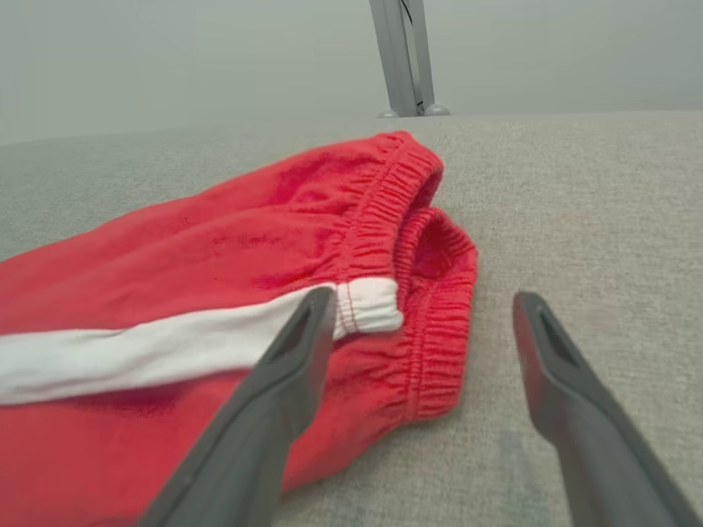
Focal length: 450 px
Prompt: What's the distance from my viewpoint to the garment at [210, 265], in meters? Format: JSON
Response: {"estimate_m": 0.151}

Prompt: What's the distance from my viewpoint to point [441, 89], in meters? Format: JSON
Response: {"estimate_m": 0.623}

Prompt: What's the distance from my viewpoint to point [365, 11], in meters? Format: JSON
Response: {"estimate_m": 0.582}

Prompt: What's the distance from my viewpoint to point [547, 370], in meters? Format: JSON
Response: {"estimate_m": 0.079}

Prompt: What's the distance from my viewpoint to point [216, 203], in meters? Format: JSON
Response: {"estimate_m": 0.182}

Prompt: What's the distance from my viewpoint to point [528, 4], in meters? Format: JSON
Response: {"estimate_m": 0.509}

